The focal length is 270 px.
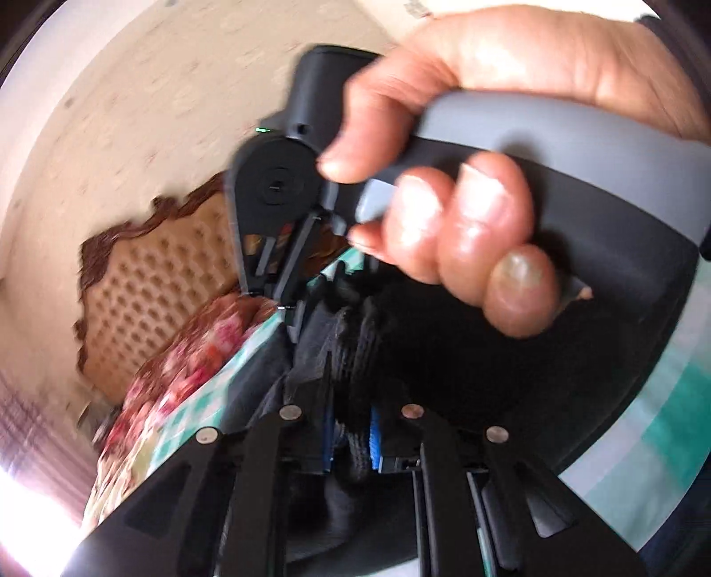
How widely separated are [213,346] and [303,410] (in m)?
0.965

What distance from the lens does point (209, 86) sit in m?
1.084

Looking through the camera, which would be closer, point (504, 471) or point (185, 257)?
point (504, 471)

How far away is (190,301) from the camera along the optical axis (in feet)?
4.671

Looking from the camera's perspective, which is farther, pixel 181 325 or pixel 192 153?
pixel 181 325

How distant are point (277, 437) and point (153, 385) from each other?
1.477 meters

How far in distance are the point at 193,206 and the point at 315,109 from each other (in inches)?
60.14

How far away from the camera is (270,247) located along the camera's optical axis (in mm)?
145

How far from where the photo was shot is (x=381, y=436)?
0.070 meters

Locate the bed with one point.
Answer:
(657, 426)

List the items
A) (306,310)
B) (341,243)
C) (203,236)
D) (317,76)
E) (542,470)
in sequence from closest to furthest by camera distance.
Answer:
(542,470)
(317,76)
(306,310)
(341,243)
(203,236)

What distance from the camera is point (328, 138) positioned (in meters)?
0.090

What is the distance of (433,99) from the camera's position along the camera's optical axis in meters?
0.064

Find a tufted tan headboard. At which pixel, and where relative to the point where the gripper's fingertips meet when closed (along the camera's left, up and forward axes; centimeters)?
[164, 284], offset (114.2, 8.3, 121.9)

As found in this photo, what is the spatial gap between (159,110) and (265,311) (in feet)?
4.656

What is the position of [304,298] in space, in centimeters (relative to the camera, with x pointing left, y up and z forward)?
(3.5, -0.4, 18.6)

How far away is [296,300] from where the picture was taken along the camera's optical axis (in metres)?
0.186

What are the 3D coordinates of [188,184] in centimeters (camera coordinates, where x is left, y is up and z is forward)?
(95.5, 61.9, 127.2)

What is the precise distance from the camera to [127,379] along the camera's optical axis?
57.10 inches
